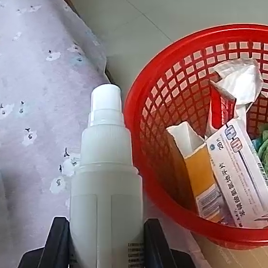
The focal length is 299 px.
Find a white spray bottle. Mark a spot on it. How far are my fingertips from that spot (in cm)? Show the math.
Where the fingertips would meet: at (105, 230), depth ≈ 12.9 cm
White spray bottle: at (106, 196), depth ≈ 10.6 cm
Forward = object depth - fingertip depth = 10.6 - 12.9 = -2.3 cm
Right of the fingertips ≈ 0.0 cm
Down from the fingertips ≈ -1.9 cm
Total distance = sqrt(forward^2 + right^2 + down^2) = sqrt((-2.3)^2 + 0.0^2 + (-1.9)^2) = 3.0 cm
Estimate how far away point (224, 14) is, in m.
1.413
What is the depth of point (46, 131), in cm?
31.2
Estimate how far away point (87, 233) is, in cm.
10.5
